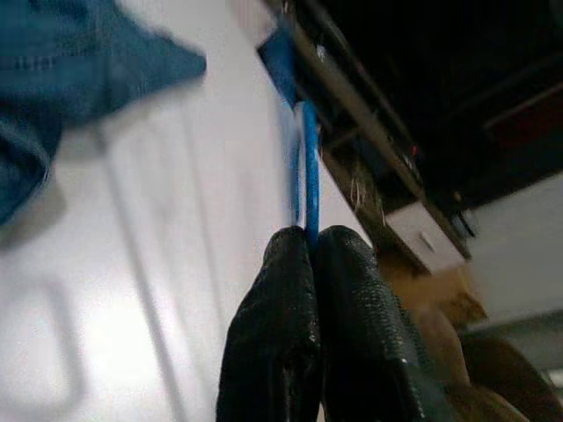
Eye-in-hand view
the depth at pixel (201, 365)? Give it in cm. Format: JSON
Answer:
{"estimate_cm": 24.7}
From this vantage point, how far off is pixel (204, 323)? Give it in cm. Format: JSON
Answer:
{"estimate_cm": 26.6}
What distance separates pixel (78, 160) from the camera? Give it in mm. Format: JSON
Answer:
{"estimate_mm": 248}
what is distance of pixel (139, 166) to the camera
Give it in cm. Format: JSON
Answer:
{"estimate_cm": 29.0}
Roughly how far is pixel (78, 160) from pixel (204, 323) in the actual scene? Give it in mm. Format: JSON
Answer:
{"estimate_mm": 150}
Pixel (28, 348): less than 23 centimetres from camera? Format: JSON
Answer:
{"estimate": true}
